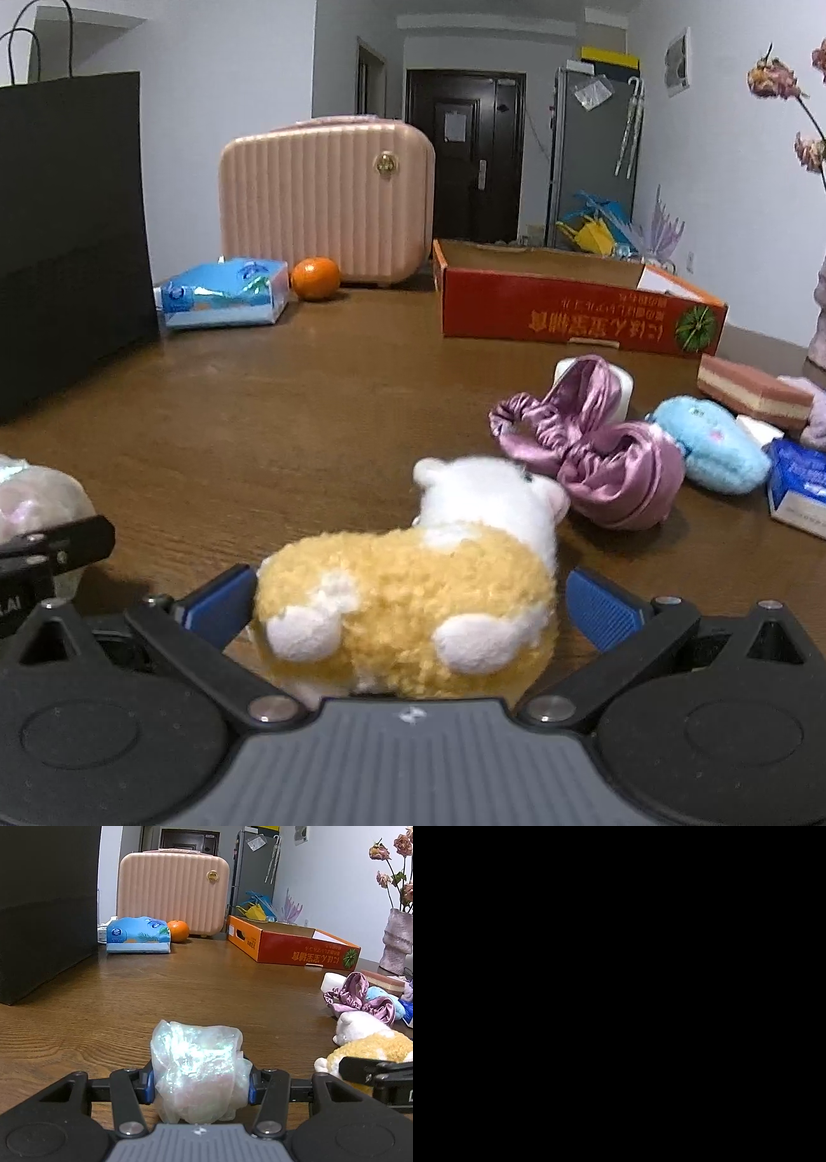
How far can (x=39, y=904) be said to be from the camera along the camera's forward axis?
0.850 feet

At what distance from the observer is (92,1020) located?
24.1 cm

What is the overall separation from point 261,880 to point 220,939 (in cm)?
270.1

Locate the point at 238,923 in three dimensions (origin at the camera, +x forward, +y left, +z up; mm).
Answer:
(584, -81, 180)

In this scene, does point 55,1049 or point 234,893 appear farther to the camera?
point 234,893

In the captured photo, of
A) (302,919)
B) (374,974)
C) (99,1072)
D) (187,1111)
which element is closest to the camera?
(187,1111)

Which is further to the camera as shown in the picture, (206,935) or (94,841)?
(206,935)

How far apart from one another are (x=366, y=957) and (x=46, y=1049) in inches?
58.40

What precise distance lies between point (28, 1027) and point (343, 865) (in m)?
1.89

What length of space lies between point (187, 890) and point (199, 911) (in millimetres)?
67

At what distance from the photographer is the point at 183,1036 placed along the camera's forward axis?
115mm

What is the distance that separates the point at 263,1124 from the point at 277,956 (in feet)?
1.56

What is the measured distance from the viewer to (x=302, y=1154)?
45 mm

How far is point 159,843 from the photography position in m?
4.00

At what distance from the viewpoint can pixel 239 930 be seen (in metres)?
0.59

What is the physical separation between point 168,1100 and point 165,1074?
0.49 inches

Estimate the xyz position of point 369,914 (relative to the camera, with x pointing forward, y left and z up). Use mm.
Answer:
(1095, -969, 476)

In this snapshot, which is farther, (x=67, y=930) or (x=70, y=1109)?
(x=67, y=930)

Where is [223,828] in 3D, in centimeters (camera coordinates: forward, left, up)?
(389.9, -35.6, 335.0)

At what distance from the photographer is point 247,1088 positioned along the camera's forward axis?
10.7cm

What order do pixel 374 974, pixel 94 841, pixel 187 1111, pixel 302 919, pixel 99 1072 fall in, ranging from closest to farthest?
pixel 187 1111 → pixel 99 1072 → pixel 94 841 → pixel 374 974 → pixel 302 919

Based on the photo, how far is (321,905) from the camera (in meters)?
1.68

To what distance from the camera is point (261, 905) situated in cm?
267.0
